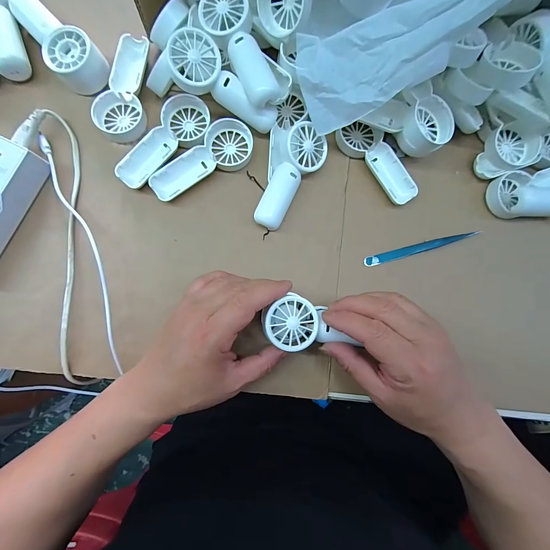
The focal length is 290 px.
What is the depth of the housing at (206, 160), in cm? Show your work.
Edges: (161, 201), (247, 127)
Real size ≈ 11.6 cm
Size in pixels = √((247 - 161)² + (201 - 127)²) = 113 px
Depth = focal length · real size / size in pixels = 290 · 11.6 / 113 = 29.8 cm
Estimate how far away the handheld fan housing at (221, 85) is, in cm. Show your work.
Edges: (175, 32), (267, 133)
Real size ≈ 13.1 cm
Size in pixels = √((267 - 175)² + (133 - 32)²) = 137 px
Depth = focal length · real size / size in pixels = 290 · 13.1 / 137 = 27.7 cm
